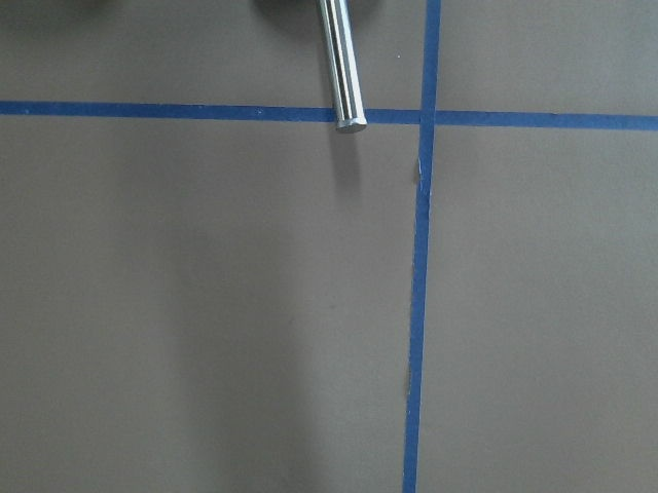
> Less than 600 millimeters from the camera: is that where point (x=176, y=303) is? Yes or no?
yes
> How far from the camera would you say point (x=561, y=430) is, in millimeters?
349 millimeters
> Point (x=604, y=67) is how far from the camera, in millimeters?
326 millimeters
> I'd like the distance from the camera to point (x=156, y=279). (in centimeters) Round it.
35 centimeters
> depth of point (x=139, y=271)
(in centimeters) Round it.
35 centimeters
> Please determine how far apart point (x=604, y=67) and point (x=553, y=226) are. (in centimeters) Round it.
11 centimeters
